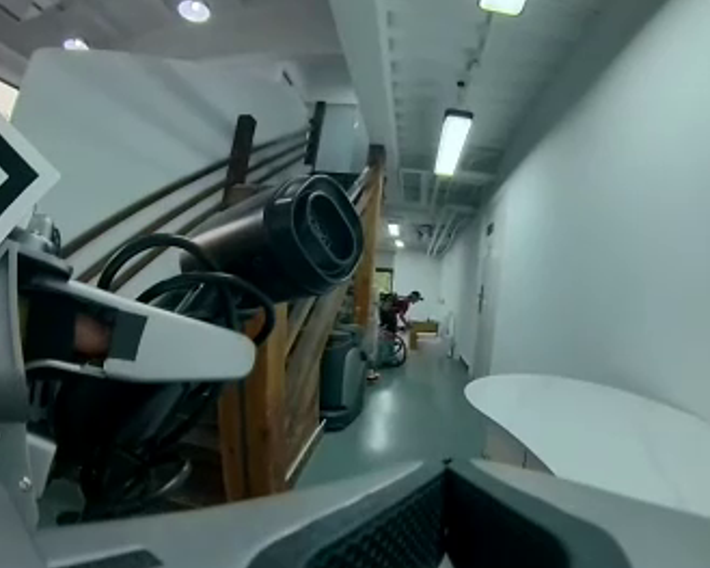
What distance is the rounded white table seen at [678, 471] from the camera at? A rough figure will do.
0.36 m
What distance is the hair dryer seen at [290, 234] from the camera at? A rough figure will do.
0.18 m
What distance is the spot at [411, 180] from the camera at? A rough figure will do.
4.38 m
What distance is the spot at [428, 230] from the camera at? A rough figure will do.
5.35 m
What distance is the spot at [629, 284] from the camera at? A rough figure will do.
0.97 m
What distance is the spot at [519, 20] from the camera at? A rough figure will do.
1.47 m
